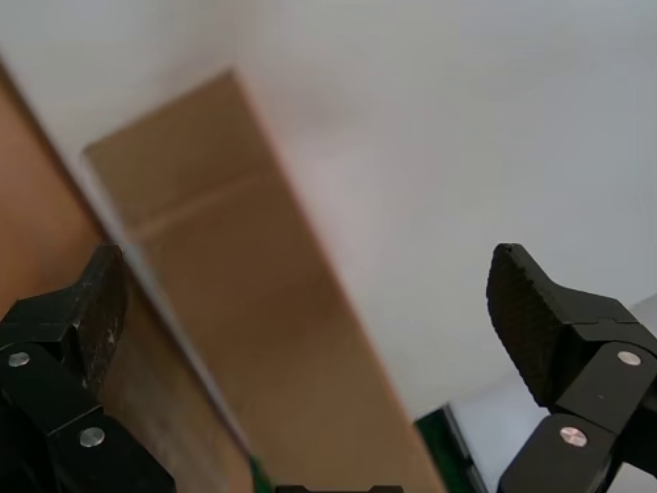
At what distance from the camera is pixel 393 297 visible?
45.8 centimetres

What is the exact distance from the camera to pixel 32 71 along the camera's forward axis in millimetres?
344

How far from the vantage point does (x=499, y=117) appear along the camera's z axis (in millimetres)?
430

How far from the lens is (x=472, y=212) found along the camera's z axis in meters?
0.452

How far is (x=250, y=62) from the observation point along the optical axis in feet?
1.228

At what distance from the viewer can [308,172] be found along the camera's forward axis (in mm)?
408

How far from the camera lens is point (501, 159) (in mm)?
441

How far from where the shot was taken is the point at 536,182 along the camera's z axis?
45.5cm

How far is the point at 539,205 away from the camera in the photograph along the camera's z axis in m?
0.463
